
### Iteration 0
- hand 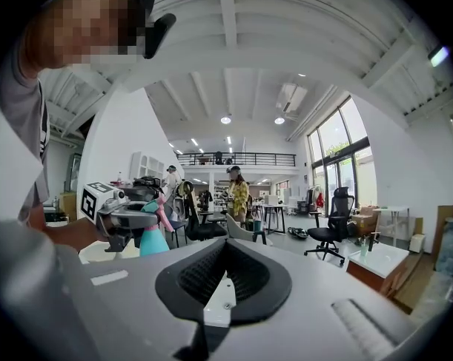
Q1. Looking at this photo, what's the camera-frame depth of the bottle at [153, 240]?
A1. The depth is 0.18 m.


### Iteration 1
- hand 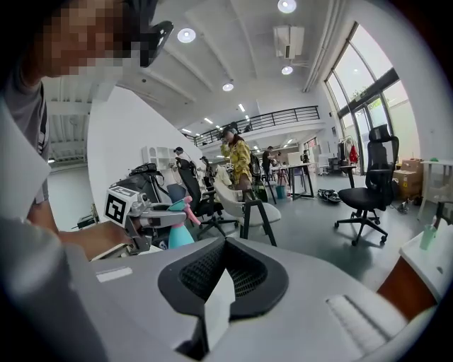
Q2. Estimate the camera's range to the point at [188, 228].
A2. The depth is 1.79 m.

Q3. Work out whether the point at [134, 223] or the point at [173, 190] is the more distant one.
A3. The point at [173, 190] is the farther one.

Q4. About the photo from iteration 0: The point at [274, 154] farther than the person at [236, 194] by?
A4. It's 4.89 m deeper.

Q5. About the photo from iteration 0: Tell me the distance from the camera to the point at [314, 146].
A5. The point at [314, 146] sits about 4.95 m away.

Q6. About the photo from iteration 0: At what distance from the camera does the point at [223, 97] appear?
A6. The depth is 5.41 m.

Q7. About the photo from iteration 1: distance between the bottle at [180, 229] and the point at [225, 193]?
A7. Looks like 0.75 m.

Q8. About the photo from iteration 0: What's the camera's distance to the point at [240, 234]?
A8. Its depth is about 1.12 m.

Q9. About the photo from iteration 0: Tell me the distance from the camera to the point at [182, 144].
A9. I'd say 8.43 m.

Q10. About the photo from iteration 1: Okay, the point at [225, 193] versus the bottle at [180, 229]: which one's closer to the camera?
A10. I'd say the bottle at [180, 229].

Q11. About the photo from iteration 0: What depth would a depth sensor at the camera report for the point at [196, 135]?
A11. 7.24 m or so.

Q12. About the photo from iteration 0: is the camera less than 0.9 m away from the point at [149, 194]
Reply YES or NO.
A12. NO.

